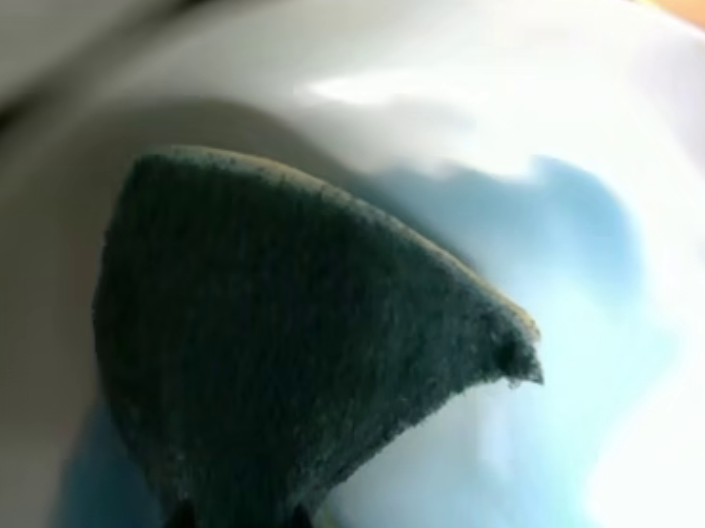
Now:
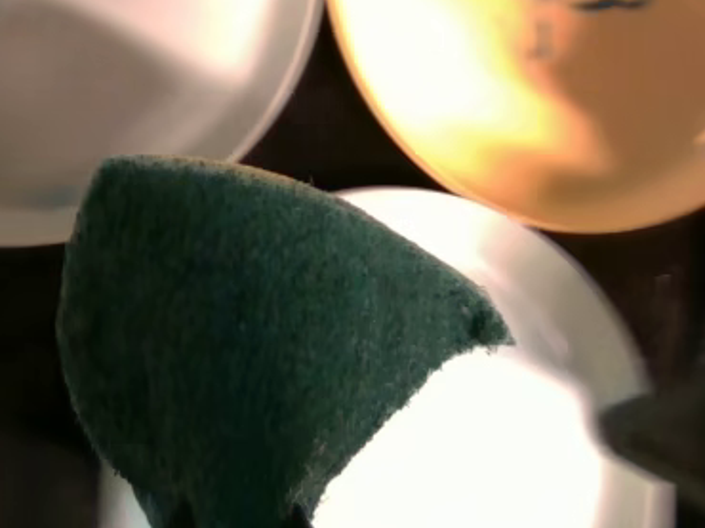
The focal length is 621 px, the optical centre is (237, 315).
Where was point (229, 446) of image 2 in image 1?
on the gripper
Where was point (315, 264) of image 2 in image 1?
moved
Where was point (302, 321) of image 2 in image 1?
moved
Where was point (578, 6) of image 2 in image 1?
out of view
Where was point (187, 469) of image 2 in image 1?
on the gripper
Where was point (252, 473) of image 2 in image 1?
on the gripper
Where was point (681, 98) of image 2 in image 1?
out of view
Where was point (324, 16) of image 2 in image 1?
out of view
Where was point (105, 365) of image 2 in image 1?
on the gripper
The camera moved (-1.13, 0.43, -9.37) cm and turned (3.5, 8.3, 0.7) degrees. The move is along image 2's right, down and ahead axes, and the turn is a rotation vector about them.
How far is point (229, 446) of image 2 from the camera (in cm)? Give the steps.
Match in image 1: it moves with the camera, so can't triangulate
Depth ≈ 8.3 cm
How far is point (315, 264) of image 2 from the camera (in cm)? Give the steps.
Match in image 1: it moved, so can't triangulate
Depth ≈ 8.8 cm
